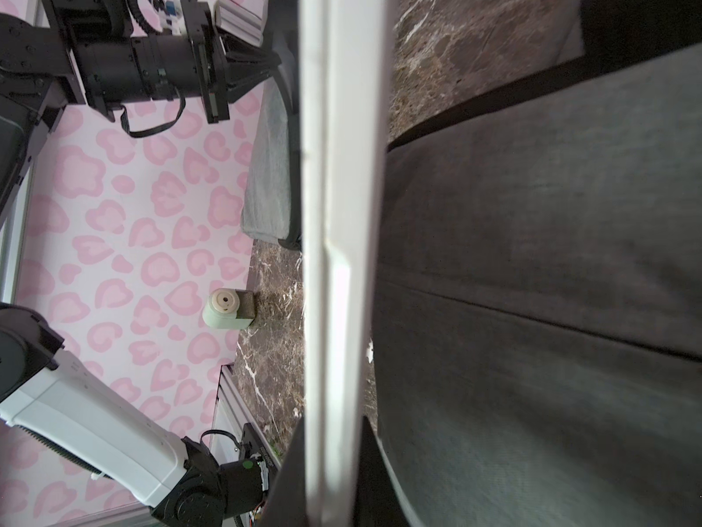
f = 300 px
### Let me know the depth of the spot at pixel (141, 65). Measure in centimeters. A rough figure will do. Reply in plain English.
About 29 centimetres.

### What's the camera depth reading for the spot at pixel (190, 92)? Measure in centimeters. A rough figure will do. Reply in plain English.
That's 32 centimetres.

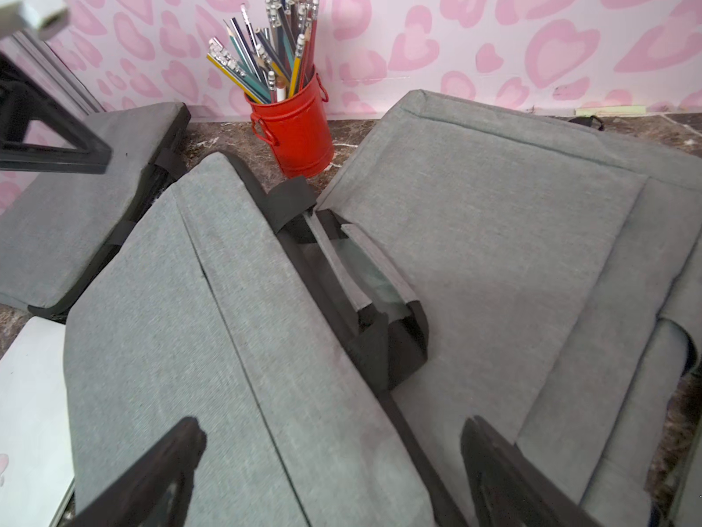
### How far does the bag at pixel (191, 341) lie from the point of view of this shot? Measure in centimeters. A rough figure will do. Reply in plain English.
23 centimetres from the camera.

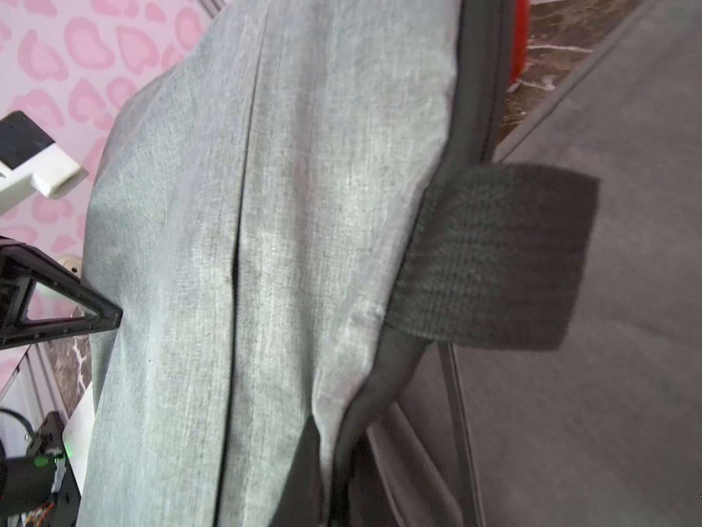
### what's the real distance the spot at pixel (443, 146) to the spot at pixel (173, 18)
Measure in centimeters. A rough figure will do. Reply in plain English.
Looks like 76 centimetres.

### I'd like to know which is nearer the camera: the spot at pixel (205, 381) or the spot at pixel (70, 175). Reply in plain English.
It looks like the spot at pixel (205, 381) is nearer.

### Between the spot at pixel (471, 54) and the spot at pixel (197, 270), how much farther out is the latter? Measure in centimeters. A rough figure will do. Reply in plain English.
3 centimetres.

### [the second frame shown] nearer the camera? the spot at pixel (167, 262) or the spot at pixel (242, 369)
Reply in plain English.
the spot at pixel (242, 369)

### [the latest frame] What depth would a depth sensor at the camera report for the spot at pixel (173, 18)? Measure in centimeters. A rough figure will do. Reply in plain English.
Depth: 57 centimetres.

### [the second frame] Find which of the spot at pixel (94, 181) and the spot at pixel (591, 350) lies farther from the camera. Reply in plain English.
The spot at pixel (94, 181) is the farther one.

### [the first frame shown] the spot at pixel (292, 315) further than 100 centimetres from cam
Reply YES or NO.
NO.

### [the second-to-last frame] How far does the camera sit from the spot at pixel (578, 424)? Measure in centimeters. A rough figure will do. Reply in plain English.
About 21 centimetres.

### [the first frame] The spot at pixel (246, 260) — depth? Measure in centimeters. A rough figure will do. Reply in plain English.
That's 71 centimetres.

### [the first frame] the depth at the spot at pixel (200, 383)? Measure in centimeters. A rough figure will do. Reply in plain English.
That's 68 centimetres.

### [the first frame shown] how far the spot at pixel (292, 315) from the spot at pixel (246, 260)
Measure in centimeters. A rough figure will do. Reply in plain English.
Somewhere around 32 centimetres.

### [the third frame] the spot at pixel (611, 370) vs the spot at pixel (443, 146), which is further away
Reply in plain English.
The more distant is the spot at pixel (611, 370).

